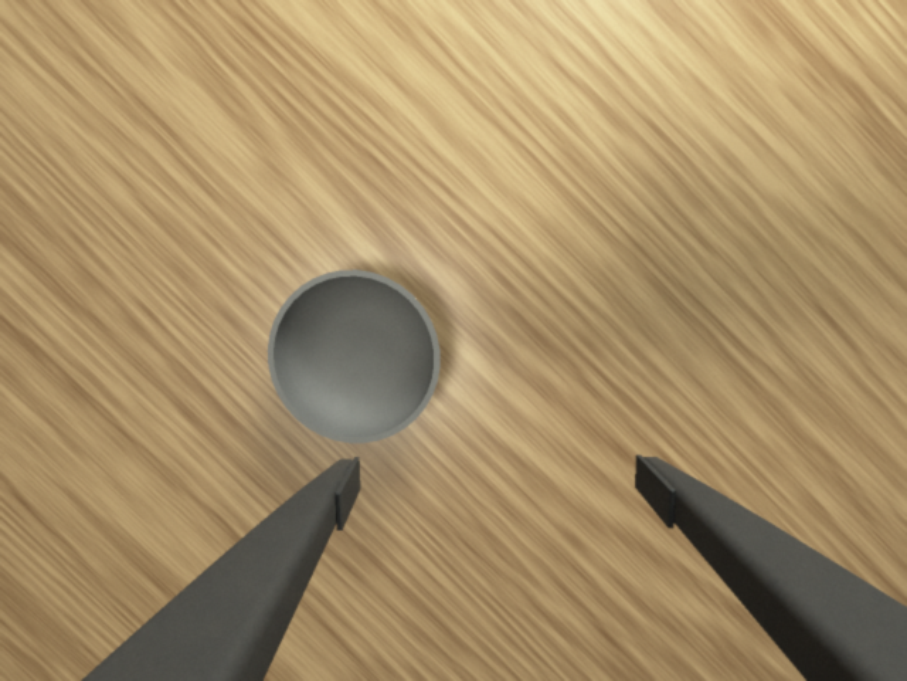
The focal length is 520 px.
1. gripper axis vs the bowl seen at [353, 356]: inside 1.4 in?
no
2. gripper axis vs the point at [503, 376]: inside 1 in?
yes
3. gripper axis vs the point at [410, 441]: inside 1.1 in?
no
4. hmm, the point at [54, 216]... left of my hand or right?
left
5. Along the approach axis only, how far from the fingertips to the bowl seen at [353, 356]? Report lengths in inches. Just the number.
5.6
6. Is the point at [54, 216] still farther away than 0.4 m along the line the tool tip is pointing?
no
